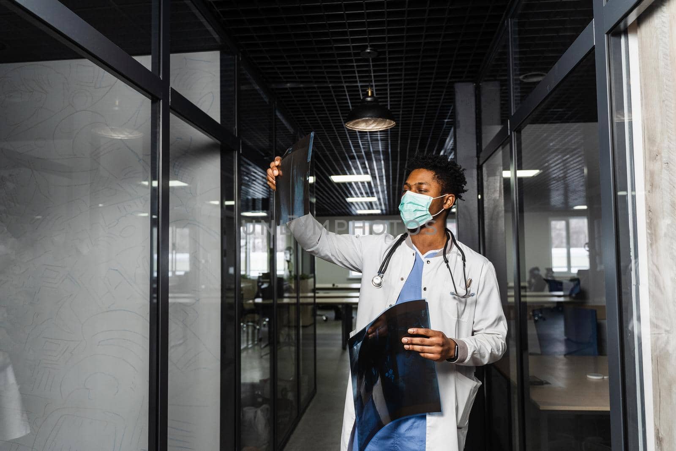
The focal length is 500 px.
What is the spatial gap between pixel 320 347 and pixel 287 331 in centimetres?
429

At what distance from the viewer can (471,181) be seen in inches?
150

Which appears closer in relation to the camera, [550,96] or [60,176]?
[60,176]

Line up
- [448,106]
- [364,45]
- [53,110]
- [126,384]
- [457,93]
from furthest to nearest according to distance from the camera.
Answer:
[448,106] > [457,93] > [364,45] > [126,384] > [53,110]

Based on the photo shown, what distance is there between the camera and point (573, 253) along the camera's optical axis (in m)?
1.78

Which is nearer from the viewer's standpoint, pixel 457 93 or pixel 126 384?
pixel 126 384

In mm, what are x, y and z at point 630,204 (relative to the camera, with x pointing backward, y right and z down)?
(-1250, 735, -52)

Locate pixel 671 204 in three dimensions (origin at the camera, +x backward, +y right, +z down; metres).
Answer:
(-1.07, 0.71, -0.04)

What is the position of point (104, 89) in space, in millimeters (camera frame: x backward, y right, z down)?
(-1653, -777, -452)

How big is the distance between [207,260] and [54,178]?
1.26m

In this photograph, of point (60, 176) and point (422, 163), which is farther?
point (422, 163)

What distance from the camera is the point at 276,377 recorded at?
3885mm

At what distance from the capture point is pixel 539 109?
209cm

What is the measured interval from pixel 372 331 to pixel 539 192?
987 millimetres

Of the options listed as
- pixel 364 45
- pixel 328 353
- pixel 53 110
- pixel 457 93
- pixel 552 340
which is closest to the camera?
pixel 53 110

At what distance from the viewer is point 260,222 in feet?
11.6

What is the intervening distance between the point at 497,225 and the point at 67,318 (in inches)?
96.8

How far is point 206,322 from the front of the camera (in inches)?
103

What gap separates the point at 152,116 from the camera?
192cm

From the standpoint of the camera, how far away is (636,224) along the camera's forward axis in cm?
122

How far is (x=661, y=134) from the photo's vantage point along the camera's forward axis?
1103 millimetres

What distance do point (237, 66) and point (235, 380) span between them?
1918mm

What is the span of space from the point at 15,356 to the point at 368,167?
6250 millimetres
